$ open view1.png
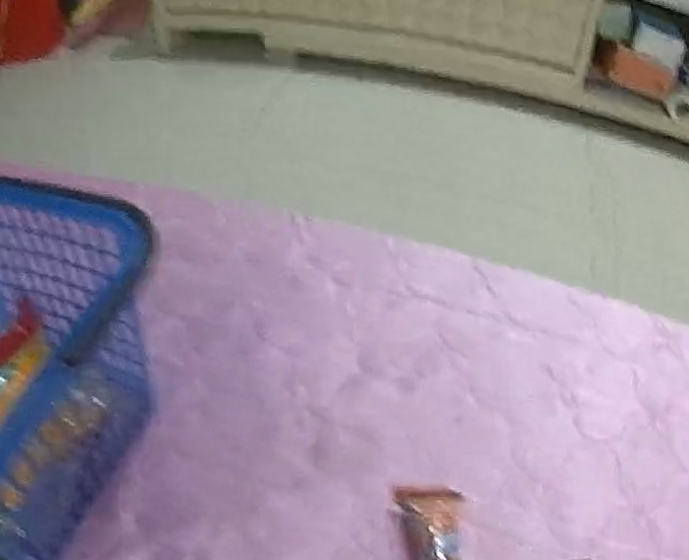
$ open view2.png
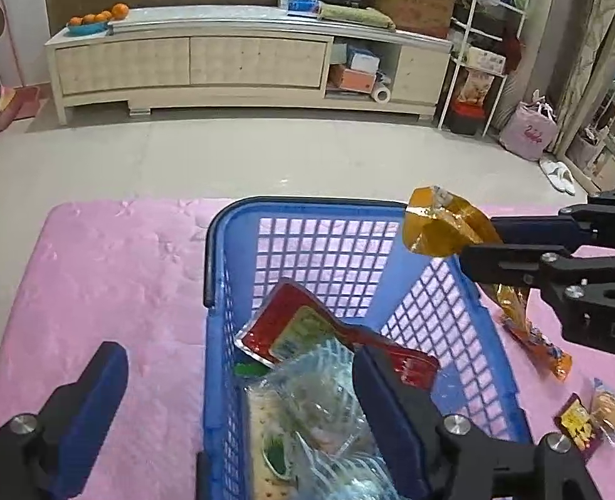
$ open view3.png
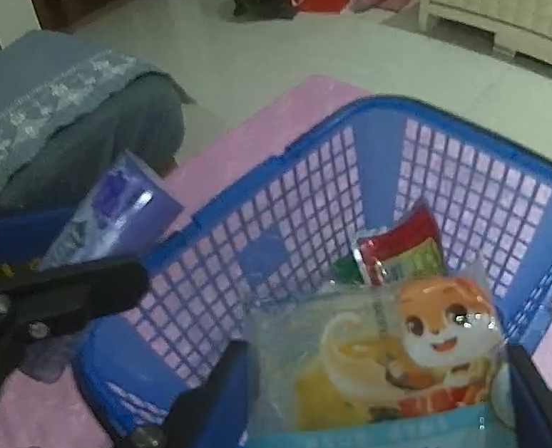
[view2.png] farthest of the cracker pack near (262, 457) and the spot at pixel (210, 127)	the spot at pixel (210, 127)
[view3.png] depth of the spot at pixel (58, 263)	12.8 cm
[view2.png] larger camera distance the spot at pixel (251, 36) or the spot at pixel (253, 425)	the spot at pixel (251, 36)
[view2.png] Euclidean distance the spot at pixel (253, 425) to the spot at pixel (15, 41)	194.3 cm
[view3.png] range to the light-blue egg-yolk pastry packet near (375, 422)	9.1 cm
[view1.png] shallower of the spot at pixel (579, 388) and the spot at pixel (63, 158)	the spot at pixel (579, 388)
